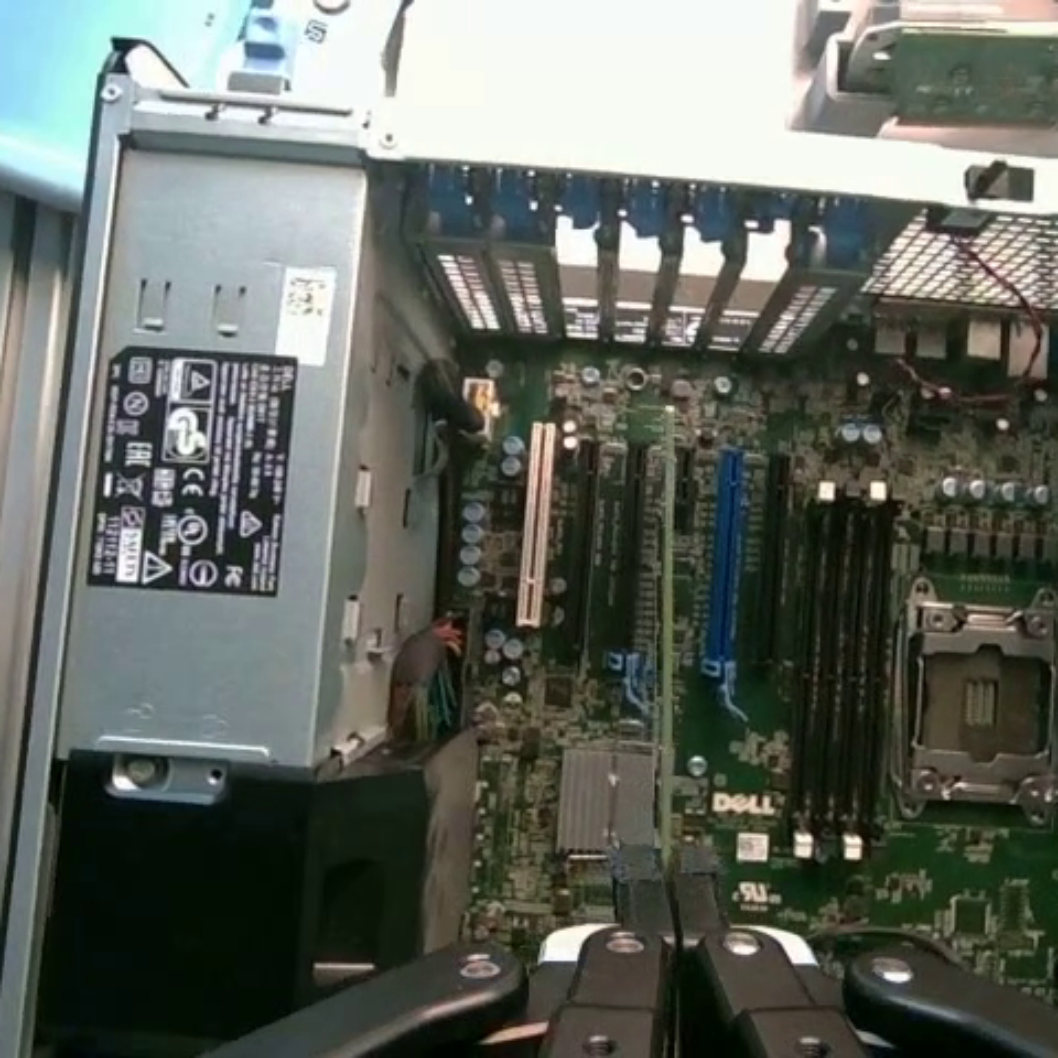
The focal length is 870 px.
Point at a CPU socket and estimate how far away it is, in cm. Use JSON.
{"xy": [986, 704], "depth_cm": 37.5}
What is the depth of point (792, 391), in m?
0.384
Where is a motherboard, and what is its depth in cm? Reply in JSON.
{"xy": [825, 618], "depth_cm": 37.5}
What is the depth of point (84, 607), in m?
0.225
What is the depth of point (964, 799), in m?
0.369
